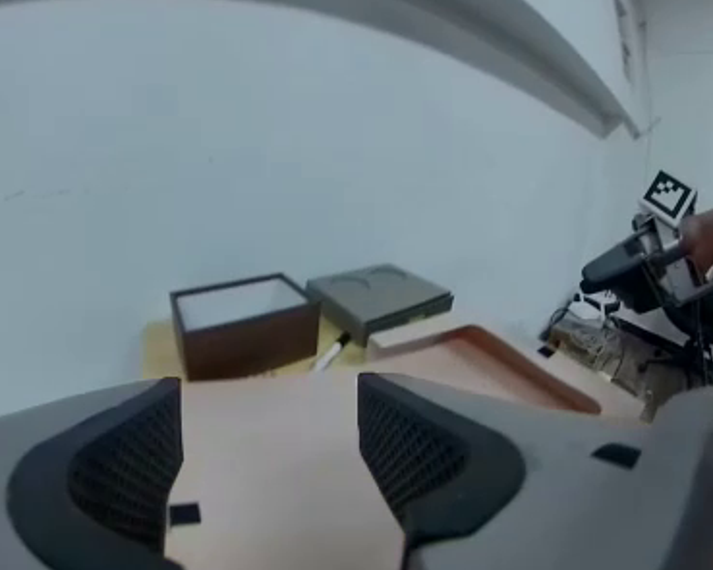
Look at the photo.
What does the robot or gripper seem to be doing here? Possibly tabletop handling; the gripper is open and empty.
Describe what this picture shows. An open gripper with dark textured fingertips faces a pale table holding a brown open-topped box, a flat grey box, a marker-like object and a shallow pinkish tray, with a plain wall behind and another gripper-like device with a black-and-white square marker off to the right.
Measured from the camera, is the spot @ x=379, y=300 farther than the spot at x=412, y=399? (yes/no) yes
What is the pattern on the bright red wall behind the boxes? The wall isn't red; it's a plain, pale bluish white.
